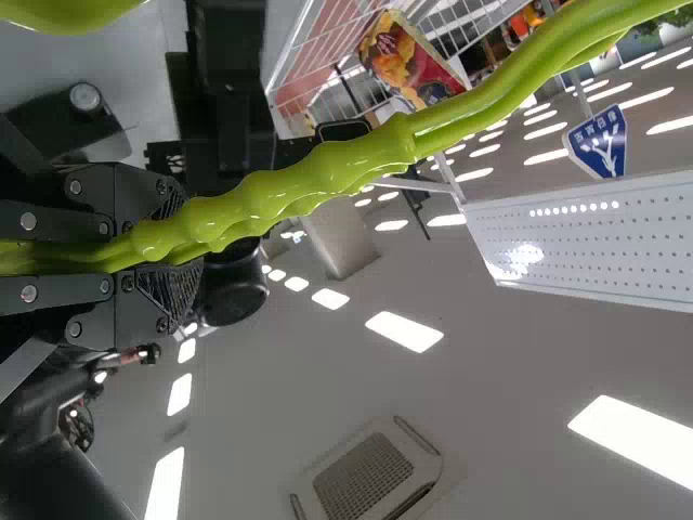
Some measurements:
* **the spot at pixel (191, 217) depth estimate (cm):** 12.8
